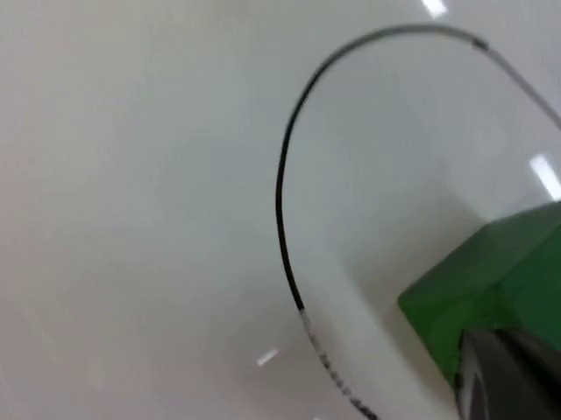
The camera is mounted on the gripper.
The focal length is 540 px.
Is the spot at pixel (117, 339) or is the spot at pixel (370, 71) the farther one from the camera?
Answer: The spot at pixel (370, 71).
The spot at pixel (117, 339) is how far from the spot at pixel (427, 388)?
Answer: 0.099 m.
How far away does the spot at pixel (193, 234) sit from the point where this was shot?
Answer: 0.167 m.
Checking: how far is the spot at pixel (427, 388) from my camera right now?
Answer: 0.176 m.
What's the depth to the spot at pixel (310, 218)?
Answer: 0.179 m.
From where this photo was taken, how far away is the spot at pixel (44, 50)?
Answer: 0.167 m.
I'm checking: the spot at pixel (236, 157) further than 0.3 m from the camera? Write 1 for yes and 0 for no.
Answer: 0
